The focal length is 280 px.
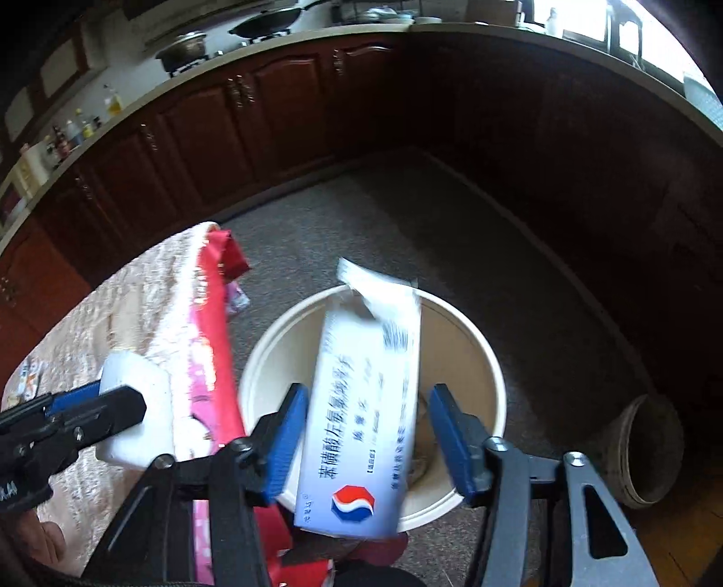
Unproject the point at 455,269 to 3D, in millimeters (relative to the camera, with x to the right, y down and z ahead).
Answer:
(318, -177, 922)

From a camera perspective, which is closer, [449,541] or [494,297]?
[449,541]

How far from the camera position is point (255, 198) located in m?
1.22

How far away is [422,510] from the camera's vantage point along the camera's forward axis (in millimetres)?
207

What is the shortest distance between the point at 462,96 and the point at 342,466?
50.48 inches

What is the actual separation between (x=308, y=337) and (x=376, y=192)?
1077mm

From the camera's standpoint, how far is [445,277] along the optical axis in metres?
0.91

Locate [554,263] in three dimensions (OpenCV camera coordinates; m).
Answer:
(0.720, -0.218, 0.859)

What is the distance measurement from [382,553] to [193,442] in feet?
1.74

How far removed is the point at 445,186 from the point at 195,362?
51.67 inches

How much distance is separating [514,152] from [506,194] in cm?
20.4

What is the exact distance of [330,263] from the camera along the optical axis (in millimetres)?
999

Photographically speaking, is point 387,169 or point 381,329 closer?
point 381,329

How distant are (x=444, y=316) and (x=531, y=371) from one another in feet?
1.87

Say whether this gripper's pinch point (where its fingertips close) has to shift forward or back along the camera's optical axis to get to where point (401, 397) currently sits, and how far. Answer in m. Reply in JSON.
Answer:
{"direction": "back", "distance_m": 0.029}

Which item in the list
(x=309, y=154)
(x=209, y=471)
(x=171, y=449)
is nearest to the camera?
(x=209, y=471)

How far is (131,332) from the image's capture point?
0.23 meters

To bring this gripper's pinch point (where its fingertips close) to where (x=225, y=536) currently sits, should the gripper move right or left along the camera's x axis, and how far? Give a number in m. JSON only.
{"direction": "left", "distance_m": 0.031}

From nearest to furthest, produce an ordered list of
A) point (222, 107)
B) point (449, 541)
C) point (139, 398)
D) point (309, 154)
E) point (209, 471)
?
point (209, 471)
point (139, 398)
point (449, 541)
point (222, 107)
point (309, 154)

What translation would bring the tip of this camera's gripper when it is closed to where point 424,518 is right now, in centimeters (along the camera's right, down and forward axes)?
(5.2, 13.5, 6.5)

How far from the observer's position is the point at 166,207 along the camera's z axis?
3.285 ft

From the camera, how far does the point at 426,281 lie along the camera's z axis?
35.89 inches

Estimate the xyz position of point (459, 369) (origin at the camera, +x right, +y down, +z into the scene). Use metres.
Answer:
(0.118, 0.059, 0.324)

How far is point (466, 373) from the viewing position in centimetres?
31.2

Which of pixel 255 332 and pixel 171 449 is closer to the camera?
pixel 171 449

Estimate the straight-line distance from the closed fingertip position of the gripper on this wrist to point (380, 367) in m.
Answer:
0.03

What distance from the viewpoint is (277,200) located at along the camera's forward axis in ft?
4.21
